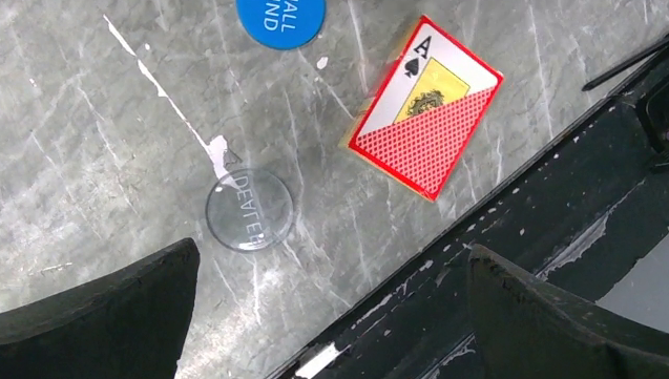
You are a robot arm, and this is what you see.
How far is the spot at pixel [314, 249] from me, looking through this camera? Reply in plain English.
Answer: The z-distance from the camera to the spot at pixel [314, 249] is 28.0 cm.
Find the depth of the blue disc at [280, 2]. Reply in plain English.
Answer: The depth of the blue disc at [280, 2] is 25.8 cm.
What's the distance from my viewpoint to the red-yellow card box at [424, 108]? Reply in plain English.
Answer: The scene depth at the red-yellow card box at [424, 108] is 26.8 cm.
Depth check: which is nearer the camera, the spot at pixel [621, 0] or the spot at pixel [185, 377]? Reply in plain English.
Answer: Of the spot at pixel [621, 0] and the spot at pixel [185, 377], nearest the camera position is the spot at pixel [185, 377].
What's the range from the camera to the spot at pixel [125, 70]? Reply in plain English.
Answer: Relative to the camera, the spot at pixel [125, 70] sits at a depth of 24.7 cm.
Report the depth value at the spot at pixel [494, 142]. Reply in plain English.
Answer: Measured from the camera, the spot at pixel [494, 142] is 30.4 cm away.
Checking: how far is the spot at pixel [363, 55] from my camera right now? Reply in plain English.
Answer: Seen from the camera, the spot at pixel [363, 55] lies at a depth of 27.8 cm.
